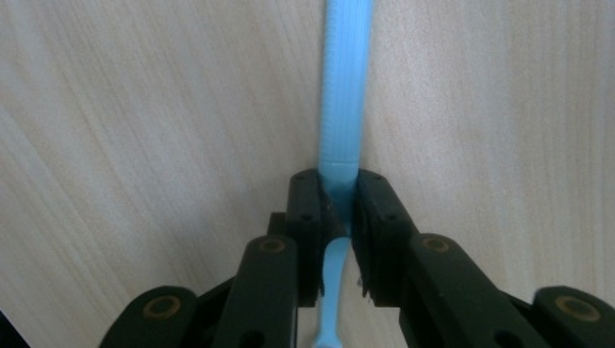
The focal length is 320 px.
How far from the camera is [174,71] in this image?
99 millimetres

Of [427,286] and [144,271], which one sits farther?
[144,271]

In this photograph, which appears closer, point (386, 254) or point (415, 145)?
point (386, 254)

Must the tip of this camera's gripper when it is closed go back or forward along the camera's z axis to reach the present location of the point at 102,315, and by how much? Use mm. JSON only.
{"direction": "forward", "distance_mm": 20}

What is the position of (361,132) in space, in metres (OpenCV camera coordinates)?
(0.017, -0.013, 0.098)

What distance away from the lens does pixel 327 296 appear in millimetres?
109

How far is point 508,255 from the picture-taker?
123mm

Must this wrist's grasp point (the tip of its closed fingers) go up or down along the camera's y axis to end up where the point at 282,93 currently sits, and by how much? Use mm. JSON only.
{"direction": "up", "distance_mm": 32}

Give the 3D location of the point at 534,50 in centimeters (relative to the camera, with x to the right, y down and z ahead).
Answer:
(7.1, -3.9, 9.7)

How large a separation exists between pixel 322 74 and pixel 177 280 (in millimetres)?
98

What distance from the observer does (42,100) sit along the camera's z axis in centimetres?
10.2

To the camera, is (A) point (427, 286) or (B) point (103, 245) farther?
(B) point (103, 245)

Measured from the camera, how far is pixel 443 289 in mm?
55

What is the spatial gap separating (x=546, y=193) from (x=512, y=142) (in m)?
0.025

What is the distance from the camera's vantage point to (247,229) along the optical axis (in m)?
0.118

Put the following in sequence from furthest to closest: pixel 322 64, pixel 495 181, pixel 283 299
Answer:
pixel 495 181 > pixel 322 64 > pixel 283 299

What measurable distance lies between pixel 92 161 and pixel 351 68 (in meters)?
0.093

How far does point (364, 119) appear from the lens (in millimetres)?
101

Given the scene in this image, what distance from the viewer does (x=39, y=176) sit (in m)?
0.111

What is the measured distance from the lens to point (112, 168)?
110 millimetres

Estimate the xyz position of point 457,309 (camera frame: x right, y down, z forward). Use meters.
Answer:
(0.024, 0.022, 0.050)

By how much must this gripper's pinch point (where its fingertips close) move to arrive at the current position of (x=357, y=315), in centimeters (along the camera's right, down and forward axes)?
(1.2, 5.2, 1.7)

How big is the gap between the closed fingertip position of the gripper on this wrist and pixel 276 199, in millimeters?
20

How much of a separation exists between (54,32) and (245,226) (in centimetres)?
8.6

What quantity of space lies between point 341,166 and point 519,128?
66 mm

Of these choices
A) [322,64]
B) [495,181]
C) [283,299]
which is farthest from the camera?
[495,181]
